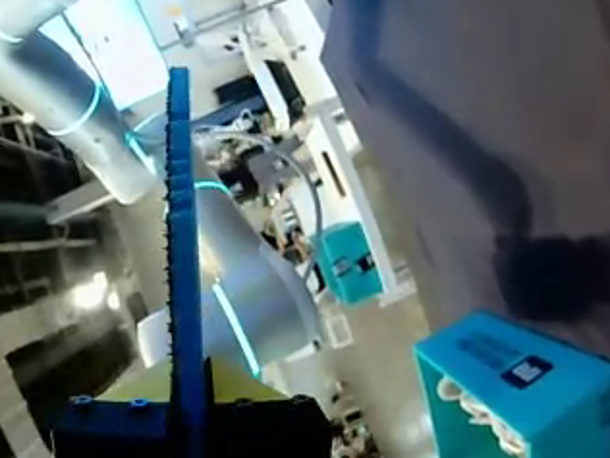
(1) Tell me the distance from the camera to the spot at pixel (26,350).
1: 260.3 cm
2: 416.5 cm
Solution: 2
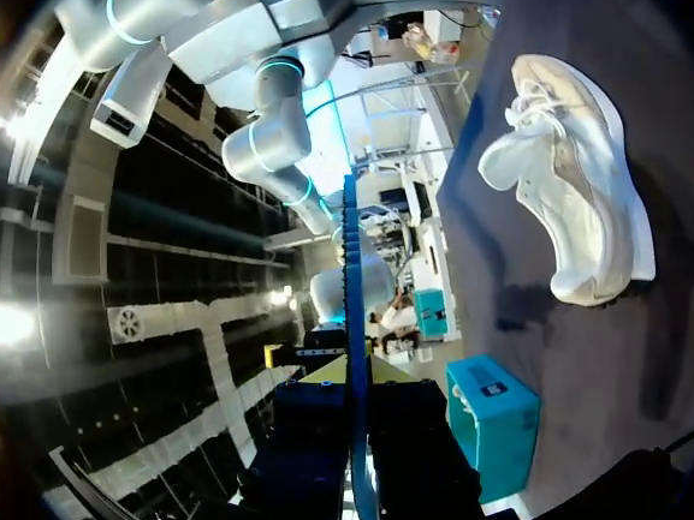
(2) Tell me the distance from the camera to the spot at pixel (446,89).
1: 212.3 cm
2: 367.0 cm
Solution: 1
